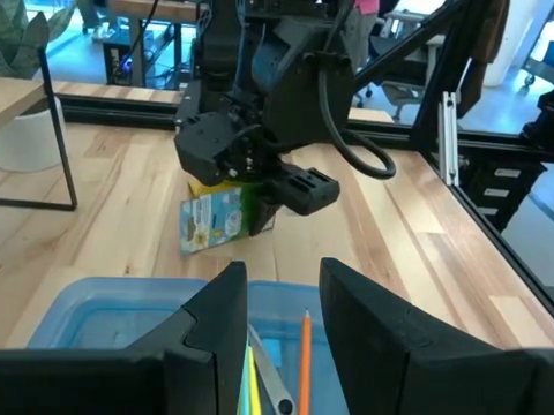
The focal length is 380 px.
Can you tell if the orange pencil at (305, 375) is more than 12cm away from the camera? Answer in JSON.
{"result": true}
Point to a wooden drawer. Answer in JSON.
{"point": null}
